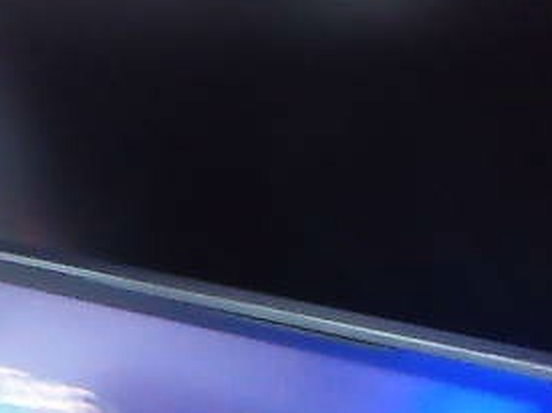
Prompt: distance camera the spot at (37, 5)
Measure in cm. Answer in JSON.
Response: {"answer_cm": 39.2}

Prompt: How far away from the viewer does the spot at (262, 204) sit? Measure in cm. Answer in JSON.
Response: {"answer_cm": 39.4}

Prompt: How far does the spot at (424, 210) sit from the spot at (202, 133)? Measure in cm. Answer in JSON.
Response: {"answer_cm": 9.8}

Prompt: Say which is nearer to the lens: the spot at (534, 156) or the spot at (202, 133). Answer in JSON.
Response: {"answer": "spot at (534, 156)"}

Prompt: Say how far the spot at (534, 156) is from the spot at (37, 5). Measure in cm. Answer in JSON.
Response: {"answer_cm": 21.4}

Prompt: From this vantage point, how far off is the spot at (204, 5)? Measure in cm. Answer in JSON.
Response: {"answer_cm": 35.7}

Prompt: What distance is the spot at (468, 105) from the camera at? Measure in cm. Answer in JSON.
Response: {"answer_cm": 33.2}

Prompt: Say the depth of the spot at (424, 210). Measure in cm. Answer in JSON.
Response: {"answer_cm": 36.2}

